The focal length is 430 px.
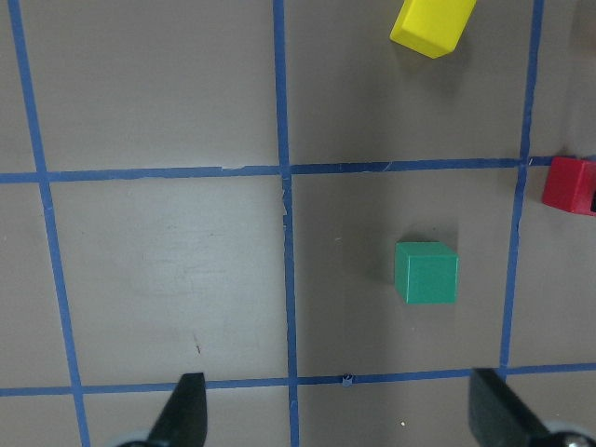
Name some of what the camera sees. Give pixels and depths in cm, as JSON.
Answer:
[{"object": "green block", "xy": [426, 271], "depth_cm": 41.2}, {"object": "yellow block", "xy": [434, 23], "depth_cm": 36.0}]

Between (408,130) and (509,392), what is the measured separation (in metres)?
0.339

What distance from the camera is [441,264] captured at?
410mm

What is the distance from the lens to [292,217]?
44.6 centimetres

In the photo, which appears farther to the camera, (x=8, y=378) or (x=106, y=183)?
(x=8, y=378)

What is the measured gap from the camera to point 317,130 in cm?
42.6

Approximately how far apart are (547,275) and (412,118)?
9.04 inches

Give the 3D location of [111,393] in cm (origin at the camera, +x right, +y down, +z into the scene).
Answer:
(-21.3, 19.0, 48.6)

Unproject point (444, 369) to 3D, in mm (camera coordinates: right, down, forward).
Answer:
(165, 165, 493)

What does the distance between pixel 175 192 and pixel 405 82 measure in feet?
0.825

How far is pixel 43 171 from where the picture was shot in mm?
426

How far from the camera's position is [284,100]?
1.372 feet

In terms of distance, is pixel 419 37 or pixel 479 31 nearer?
pixel 419 37

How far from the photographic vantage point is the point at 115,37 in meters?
0.400

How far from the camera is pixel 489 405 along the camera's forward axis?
129 mm

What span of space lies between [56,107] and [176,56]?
12.6 centimetres

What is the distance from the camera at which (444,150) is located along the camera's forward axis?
0.435m

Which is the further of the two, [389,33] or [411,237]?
[411,237]
